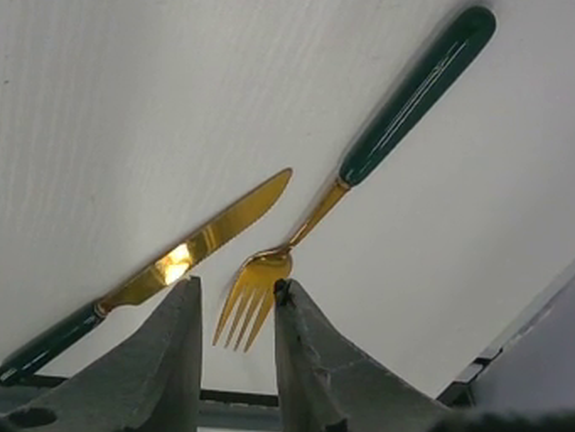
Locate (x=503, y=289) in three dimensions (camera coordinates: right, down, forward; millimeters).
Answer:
(111, 38, 349)

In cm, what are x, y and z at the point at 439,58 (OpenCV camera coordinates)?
(5.1, -5.4, 22.8)

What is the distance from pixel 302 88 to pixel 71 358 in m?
0.197

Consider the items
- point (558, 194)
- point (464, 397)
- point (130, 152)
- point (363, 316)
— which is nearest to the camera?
point (130, 152)

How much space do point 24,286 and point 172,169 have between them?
0.323 feet

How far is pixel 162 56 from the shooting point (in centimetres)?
22.1

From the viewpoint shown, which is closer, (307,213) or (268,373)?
(307,213)

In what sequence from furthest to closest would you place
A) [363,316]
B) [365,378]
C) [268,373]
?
[268,373] → [363,316] → [365,378]

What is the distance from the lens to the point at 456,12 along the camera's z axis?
0.739ft

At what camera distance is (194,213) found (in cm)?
27.7

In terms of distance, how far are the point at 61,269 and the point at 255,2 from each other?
0.152 m

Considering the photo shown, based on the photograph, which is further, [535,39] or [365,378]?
[535,39]

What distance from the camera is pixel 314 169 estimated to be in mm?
268

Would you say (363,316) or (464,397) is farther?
(464,397)

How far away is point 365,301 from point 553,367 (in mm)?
177

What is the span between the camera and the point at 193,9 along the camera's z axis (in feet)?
0.689

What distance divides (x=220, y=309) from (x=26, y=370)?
0.105 m

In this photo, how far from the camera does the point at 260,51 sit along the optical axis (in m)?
0.225

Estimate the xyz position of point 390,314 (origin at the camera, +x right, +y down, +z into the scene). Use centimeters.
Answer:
(5.4, 5.2, 35.2)

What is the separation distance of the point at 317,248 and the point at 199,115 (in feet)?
0.310

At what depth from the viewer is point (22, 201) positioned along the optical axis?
0.848 feet

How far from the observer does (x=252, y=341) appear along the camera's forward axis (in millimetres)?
347

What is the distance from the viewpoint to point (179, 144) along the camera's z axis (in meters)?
0.249
